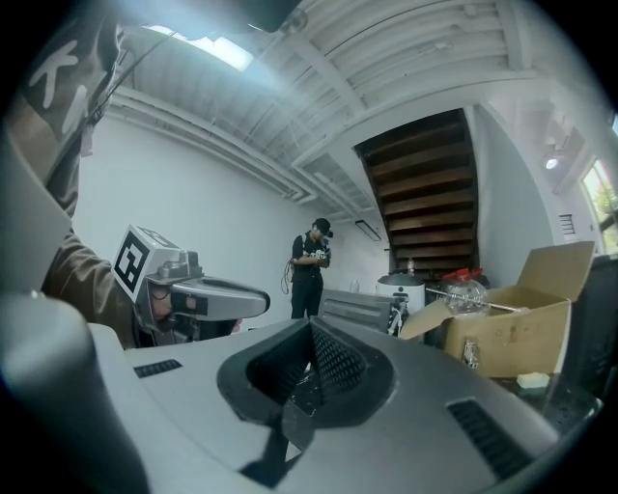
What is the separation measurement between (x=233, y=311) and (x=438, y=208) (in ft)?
7.839

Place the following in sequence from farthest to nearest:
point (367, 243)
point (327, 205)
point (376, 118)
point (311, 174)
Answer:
point (367, 243) > point (327, 205) > point (311, 174) > point (376, 118)

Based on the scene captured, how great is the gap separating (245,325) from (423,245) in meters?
2.975

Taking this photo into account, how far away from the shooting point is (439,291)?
2.778 feet

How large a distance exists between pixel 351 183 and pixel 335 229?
120.8 centimetres

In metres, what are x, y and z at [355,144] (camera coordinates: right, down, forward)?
(0.522, -1.158, 1.426)

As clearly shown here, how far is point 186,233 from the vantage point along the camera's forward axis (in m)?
1.435

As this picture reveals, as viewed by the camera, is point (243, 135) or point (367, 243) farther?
point (367, 243)

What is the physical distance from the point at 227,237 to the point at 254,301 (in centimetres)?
192.6

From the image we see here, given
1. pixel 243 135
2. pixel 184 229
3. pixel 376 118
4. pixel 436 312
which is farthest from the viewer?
pixel 243 135

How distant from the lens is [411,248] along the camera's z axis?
2.193m

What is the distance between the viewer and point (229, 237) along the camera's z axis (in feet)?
5.886

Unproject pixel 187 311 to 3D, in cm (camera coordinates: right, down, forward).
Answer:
(-12.6, 6.8, 11.8)

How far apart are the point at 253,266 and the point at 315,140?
6.233ft

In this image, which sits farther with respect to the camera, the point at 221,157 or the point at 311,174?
the point at 311,174

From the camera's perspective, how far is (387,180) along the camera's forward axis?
1.739 metres

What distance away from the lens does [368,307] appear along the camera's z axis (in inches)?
32.30

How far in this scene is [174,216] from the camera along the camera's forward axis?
1.339 m

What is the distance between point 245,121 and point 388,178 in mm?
1998

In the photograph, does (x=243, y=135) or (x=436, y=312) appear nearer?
(x=436, y=312)

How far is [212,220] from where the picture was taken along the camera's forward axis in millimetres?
1659

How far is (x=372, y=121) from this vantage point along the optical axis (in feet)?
3.655

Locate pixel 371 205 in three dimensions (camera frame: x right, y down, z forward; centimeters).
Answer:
(131.7, -86.2, 294.6)
